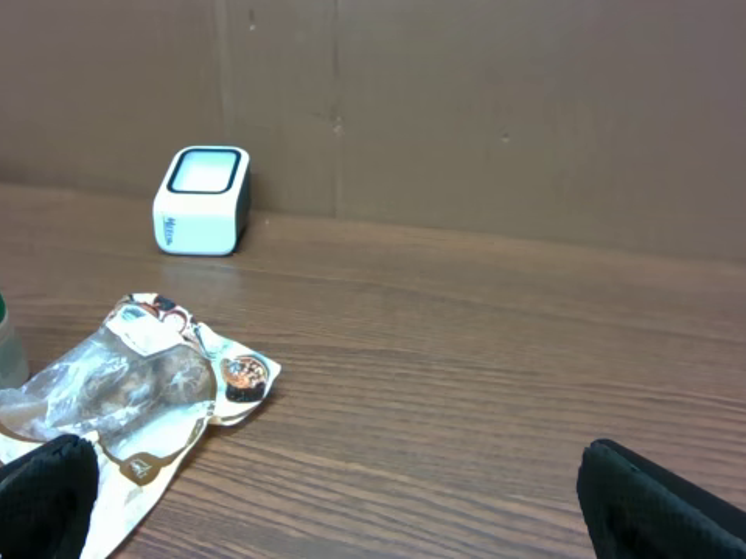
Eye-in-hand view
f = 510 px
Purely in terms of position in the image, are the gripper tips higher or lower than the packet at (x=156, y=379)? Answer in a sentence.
The gripper tips are lower in the image.
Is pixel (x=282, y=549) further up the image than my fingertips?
No.
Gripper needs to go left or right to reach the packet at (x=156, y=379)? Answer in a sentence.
With respect to the fingers, the packet at (x=156, y=379) is located on the left.
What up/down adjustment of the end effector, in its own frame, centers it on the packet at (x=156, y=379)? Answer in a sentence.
For the arm to point straight at the packet at (x=156, y=379), its up/down shift in the gripper's frame is 12.5 centimetres down.
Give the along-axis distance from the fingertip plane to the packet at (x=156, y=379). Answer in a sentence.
The approach-axis offset between the TCP and the packet at (x=156, y=379) is 19.8 centimetres.
